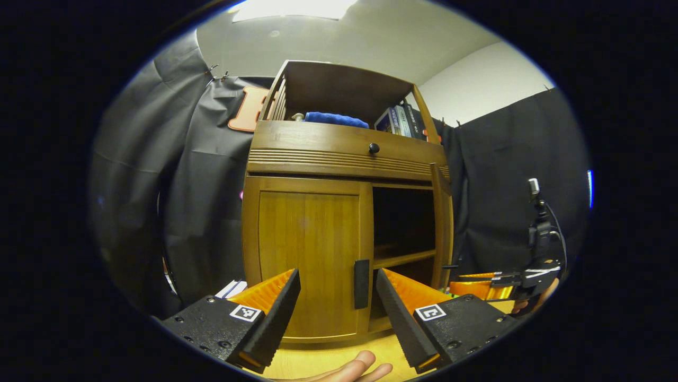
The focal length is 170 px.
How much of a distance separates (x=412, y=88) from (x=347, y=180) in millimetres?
635

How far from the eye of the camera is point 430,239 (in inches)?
19.16

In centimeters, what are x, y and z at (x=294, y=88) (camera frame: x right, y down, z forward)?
(-19.6, -53.3, 60.1)

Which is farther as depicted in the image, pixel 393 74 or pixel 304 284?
pixel 393 74

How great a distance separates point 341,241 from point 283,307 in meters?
0.236

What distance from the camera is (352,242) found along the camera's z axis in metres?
0.324

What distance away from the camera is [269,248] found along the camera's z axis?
282 mm

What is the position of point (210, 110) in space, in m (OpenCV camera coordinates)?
(-0.590, -0.433, 0.517)

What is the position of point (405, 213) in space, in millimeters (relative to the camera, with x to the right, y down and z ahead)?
(270, 88, 636)

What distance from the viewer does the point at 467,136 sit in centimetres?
98.9

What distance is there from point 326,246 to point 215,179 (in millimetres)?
527

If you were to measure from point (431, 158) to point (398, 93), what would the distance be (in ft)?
1.533

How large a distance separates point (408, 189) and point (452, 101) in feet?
6.239

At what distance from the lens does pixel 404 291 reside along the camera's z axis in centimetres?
10.2

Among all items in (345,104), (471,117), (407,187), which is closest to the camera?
(407,187)

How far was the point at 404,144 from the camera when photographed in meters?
0.401

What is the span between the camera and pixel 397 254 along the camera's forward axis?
42.4cm

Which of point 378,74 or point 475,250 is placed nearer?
point 378,74

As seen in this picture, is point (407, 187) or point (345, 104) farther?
point (345, 104)

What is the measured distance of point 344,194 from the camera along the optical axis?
0.337 m

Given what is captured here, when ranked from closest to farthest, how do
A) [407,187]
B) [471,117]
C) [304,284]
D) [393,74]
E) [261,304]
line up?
[261,304], [304,284], [407,187], [471,117], [393,74]

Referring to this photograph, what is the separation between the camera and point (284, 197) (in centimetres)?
30.8

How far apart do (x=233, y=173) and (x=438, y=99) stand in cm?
230.0
